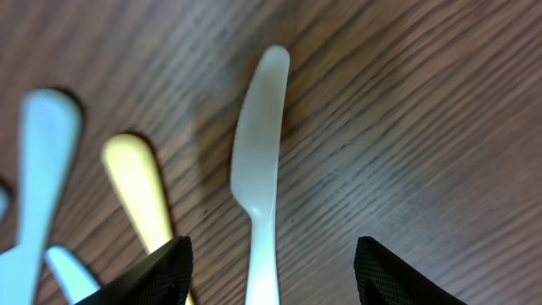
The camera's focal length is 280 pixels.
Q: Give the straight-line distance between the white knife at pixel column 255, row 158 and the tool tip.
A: Something like 5.1 centimetres.
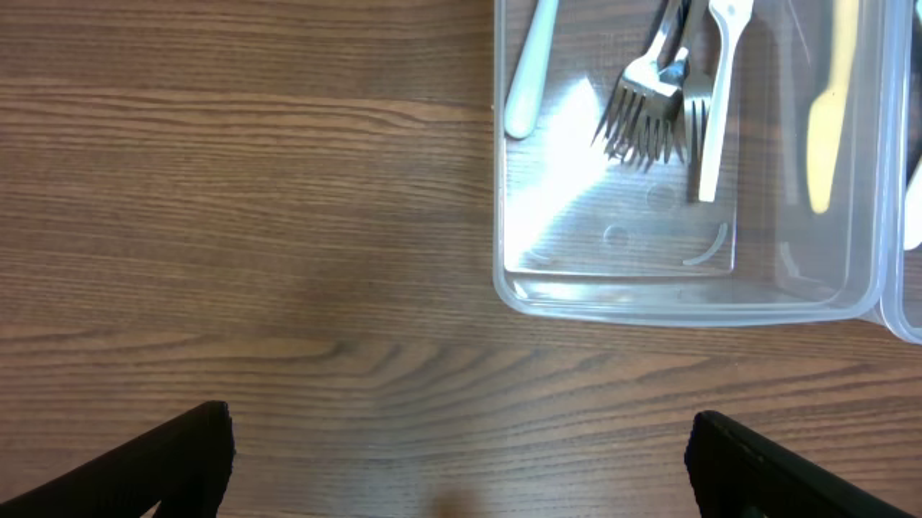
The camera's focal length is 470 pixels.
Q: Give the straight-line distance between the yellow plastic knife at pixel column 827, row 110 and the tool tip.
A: Something like 34.7 centimetres.
